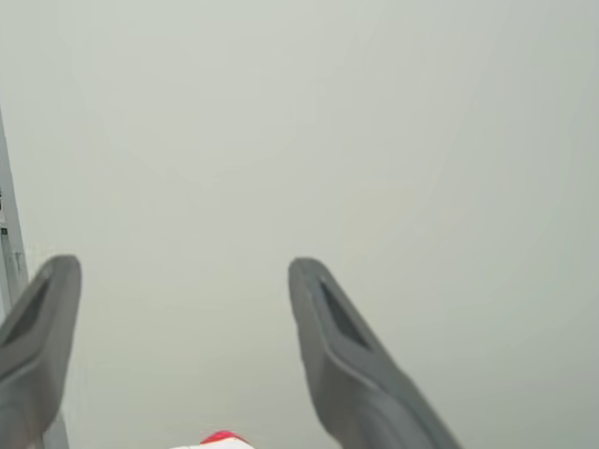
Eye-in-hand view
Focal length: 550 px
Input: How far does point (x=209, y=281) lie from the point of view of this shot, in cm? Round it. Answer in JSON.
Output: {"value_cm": 76}
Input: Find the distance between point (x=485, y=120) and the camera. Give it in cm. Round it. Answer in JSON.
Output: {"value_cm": 64}
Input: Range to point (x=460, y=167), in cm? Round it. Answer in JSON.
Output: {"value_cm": 66}
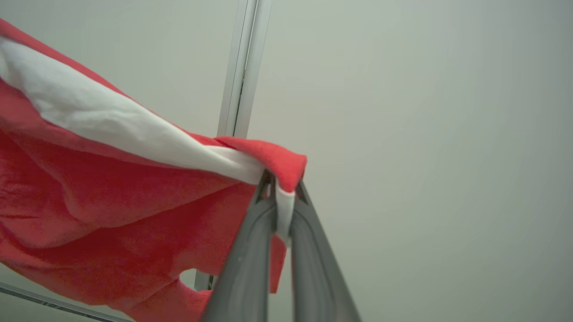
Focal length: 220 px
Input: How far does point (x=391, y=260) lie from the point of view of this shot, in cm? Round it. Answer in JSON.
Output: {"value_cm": 57}
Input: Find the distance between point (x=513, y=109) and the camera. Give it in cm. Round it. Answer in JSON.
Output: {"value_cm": 50}
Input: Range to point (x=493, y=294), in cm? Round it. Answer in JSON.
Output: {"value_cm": 56}
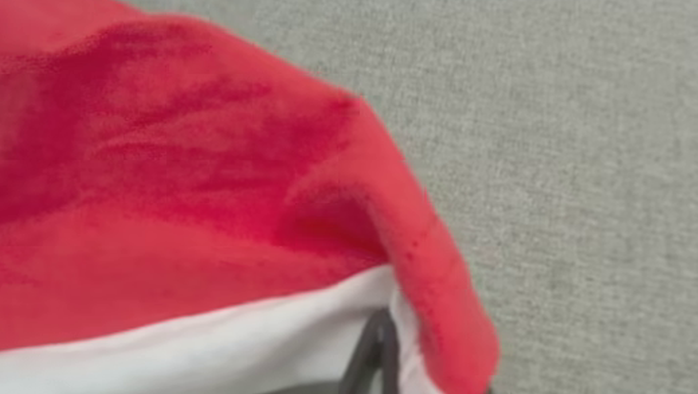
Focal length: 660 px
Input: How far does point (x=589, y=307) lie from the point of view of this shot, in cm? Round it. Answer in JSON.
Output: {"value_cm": 14}
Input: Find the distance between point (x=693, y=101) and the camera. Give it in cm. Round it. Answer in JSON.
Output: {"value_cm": 19}
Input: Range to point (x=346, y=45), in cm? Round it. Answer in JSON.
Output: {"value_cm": 21}
